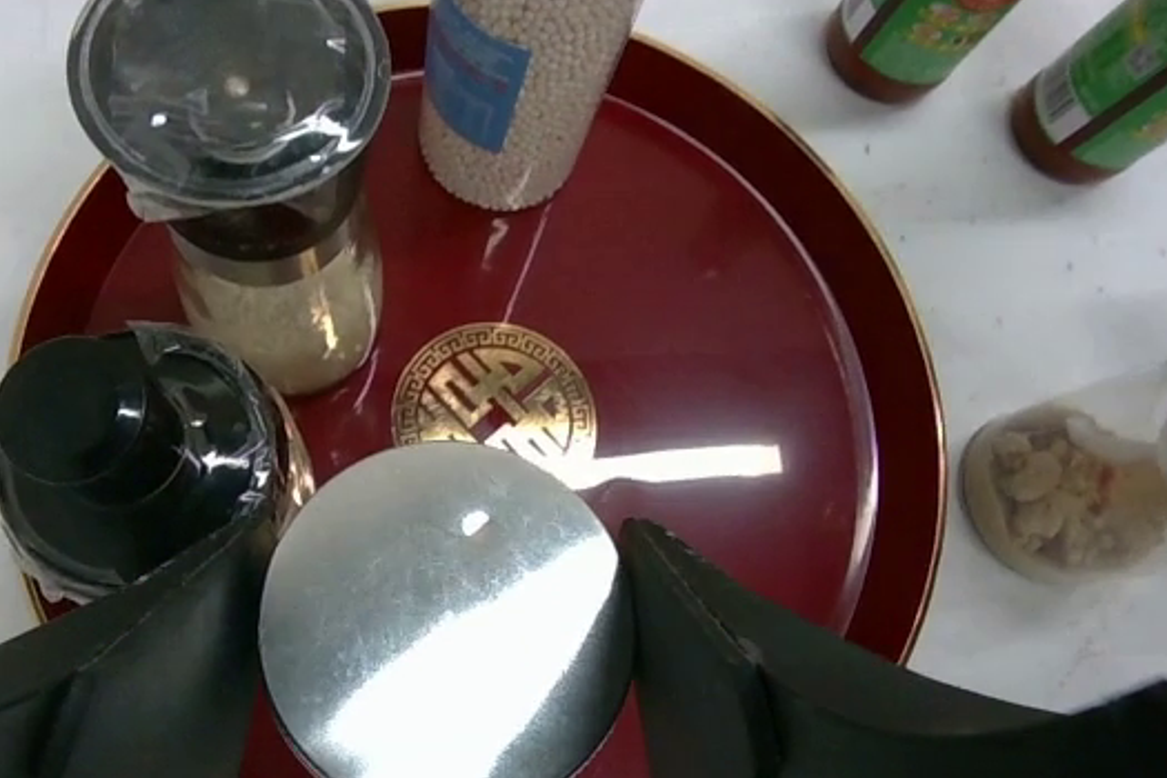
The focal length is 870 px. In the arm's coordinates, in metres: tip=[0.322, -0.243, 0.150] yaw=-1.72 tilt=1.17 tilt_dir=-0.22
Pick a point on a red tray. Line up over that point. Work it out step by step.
Red tray: pixel (703, 296)
Going straight down, the gripper lands at: (445, 540)
Gap right in the picture: about 0.111 m
Gap up in the picture: about 0.116 m
Picture right, in the arm's axes = (cos(yaw), sin(yaw)) = (cos(-1.72), sin(-1.72)) = (-0.149, -0.989)
Picture up, in the arm's axes = (-sin(yaw), cos(yaw)) = (0.989, -0.149)
Move = gap right * picture right + gap up * picture up = 0.111 * (-0.149, -0.989) + 0.116 * (0.989, -0.149) = (0.098, -0.127) m
Goal = tip + move = (0.322, -0.243) + (0.098, -0.127) = (0.420, -0.370) m
Length of the move = sqrt(0.098^2 + (-0.127)^2) = 0.160 m
Lined up already (within 0.02 m)? 0.160 >= 0.02, so no
